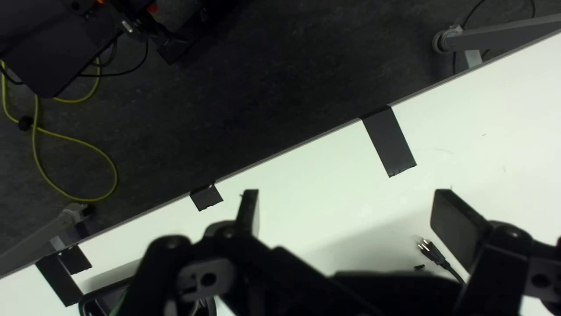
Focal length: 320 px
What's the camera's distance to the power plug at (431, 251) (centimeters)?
In this image, the depth of the power plug at (431, 251) is roughly 58.3 centimeters.
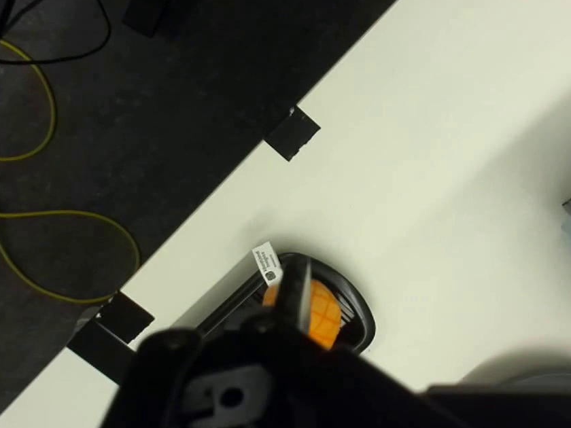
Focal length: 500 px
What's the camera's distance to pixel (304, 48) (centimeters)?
In this image, the depth of pixel (304, 48) is roughly 129.1 centimeters.
